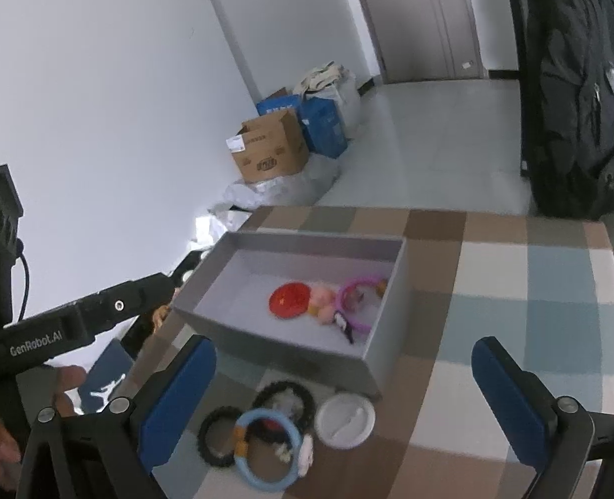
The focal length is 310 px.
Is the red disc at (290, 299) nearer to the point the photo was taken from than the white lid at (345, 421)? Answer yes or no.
no
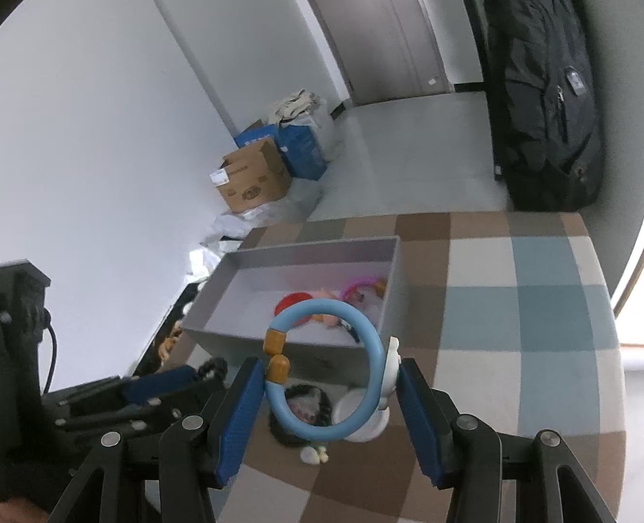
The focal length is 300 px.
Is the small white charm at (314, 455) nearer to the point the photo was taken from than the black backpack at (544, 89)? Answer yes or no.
yes
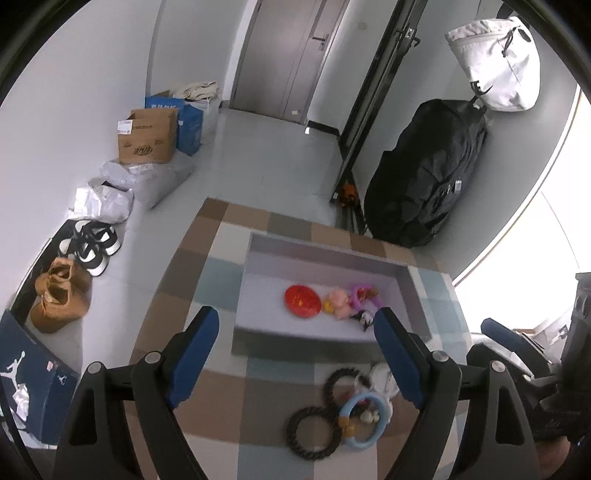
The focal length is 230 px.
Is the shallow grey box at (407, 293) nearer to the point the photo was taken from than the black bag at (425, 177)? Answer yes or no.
yes
